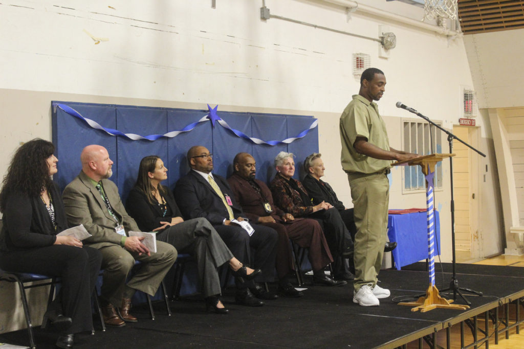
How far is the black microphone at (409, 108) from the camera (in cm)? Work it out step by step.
Edge pixels: (396, 102), (417, 114)
True size across the line of sight ≈ 16.2 cm
Size in the image = √((417 - 396)² + (114 - 102)²) = 24 px
Focal length ≈ 620 px
Depth = focal length · true size / size in the image = 620 · 16.2 / 24 = 418.5 cm
